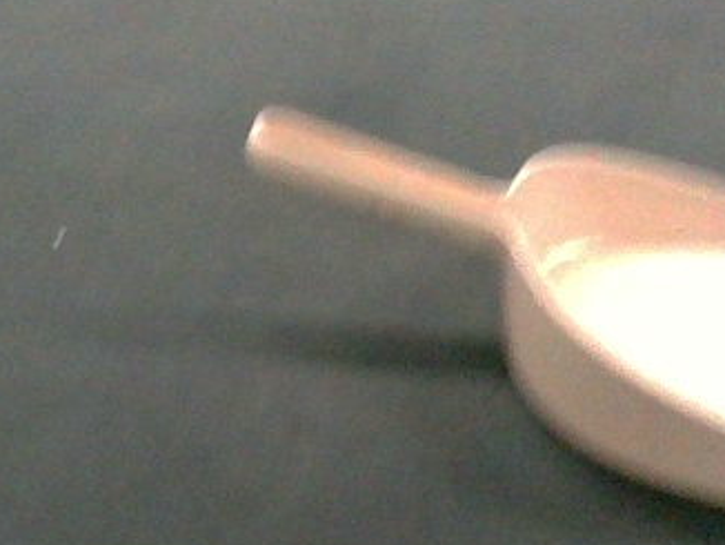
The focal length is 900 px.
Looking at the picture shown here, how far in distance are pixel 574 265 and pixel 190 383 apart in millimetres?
226

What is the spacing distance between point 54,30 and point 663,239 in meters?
0.58

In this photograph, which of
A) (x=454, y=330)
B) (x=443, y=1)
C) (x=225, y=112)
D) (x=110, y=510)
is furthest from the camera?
(x=443, y=1)

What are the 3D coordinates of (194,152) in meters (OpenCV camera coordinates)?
(-0.115, -0.082, 0.617)

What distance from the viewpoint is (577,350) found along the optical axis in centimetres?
36.0

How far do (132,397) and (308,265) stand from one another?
0.14 meters

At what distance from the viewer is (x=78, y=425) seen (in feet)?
1.23

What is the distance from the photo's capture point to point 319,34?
0.85 meters

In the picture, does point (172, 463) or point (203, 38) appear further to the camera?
point (203, 38)

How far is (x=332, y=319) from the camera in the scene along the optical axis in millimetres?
456

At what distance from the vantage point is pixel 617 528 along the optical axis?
351mm

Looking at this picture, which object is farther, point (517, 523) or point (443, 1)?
point (443, 1)

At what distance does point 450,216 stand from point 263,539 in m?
0.17

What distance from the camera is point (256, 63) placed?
78.1 centimetres

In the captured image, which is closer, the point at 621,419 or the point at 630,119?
the point at 621,419

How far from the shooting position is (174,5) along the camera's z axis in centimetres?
90.9

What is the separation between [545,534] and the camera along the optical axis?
0.34 meters

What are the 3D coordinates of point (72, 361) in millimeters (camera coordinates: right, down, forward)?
(-138, 42, 413)

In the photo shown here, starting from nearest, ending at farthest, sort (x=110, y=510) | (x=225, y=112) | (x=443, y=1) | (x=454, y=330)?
(x=110, y=510), (x=454, y=330), (x=225, y=112), (x=443, y=1)

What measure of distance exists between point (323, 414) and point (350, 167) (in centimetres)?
11.0

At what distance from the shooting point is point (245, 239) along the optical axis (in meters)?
0.52

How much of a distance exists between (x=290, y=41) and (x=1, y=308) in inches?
18.25

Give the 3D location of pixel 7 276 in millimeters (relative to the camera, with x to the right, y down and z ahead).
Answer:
(-191, 2, 469)
